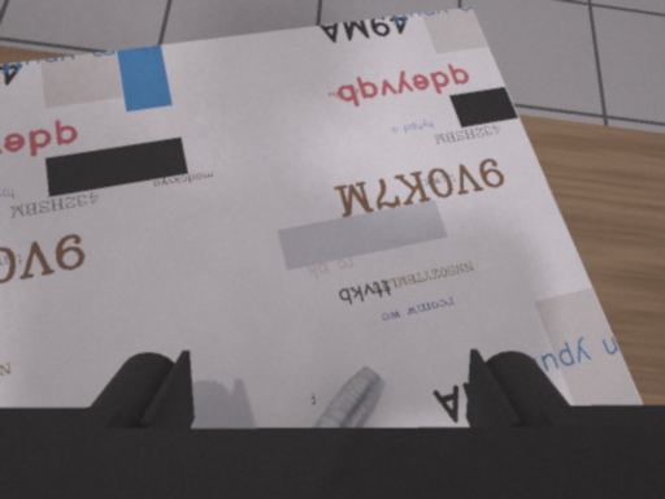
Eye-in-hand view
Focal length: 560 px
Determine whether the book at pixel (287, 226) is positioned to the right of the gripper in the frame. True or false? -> false
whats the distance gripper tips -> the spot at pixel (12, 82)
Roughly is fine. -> 13 centimetres
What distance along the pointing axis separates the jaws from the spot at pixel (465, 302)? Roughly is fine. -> 4 centimetres
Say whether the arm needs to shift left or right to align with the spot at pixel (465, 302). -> right
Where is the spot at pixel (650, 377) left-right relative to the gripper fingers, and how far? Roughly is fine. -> right: 10 centimetres
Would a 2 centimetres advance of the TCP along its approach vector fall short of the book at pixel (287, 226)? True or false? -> true
